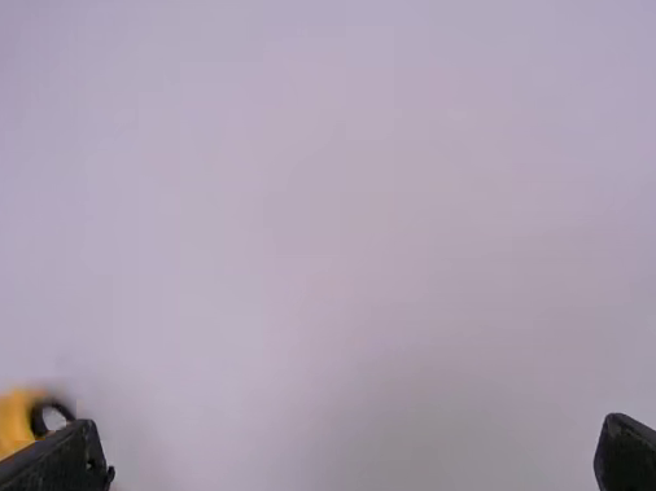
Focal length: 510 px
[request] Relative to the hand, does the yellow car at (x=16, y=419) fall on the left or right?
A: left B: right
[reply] A
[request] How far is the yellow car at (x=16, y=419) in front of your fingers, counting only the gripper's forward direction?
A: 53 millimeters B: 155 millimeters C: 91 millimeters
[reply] C
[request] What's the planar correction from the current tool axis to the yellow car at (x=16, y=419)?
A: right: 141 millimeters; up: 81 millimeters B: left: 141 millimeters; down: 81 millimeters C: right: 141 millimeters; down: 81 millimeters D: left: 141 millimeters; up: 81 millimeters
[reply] B
